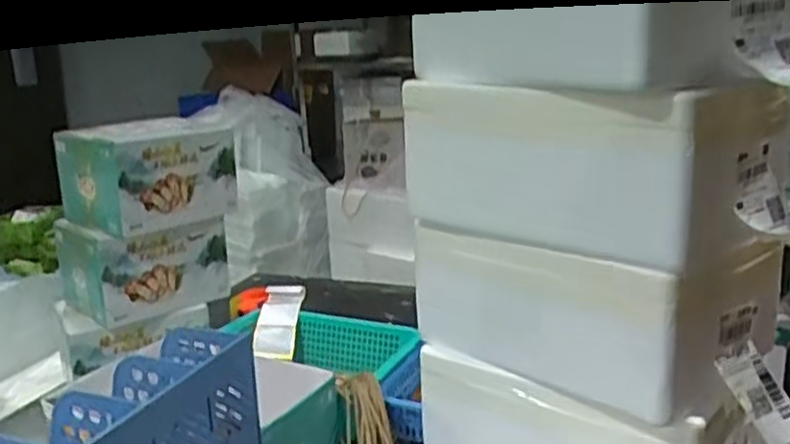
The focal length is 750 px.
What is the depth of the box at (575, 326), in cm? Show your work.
Opposite edges: (417, 321), (772, 337)
True span: about 35.9 cm
Span in the image = sqrt((772 - 417)^2 + (337 - 321)^2) = 355 px
Depth = focal length * true span / span in the image = 750 * 35.9 / 355 = 75.8 cm
